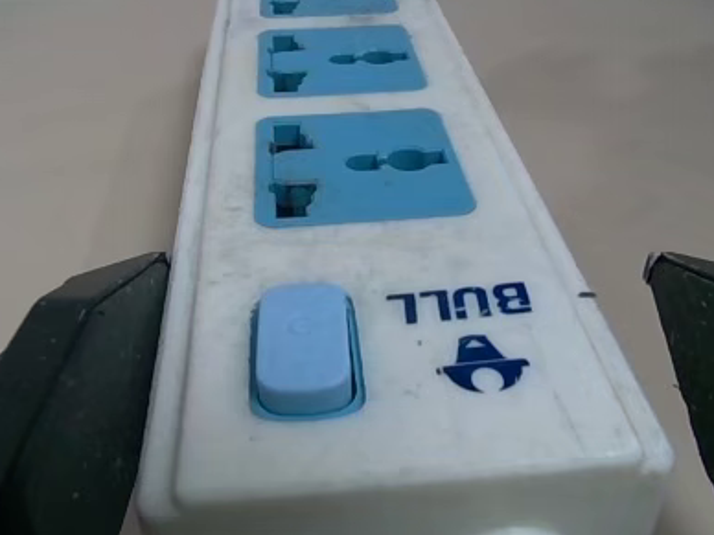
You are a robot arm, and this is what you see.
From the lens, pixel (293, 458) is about 7.6 centimetres away.
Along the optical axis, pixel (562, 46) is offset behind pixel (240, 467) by 15.1 centimetres.
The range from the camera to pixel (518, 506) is 8.0 centimetres.
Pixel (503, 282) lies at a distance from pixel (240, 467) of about 4.2 centimetres.
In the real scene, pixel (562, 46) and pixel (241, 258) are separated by 16.4 centimetres, point to point.
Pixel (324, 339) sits 8.3 centimetres from the camera.
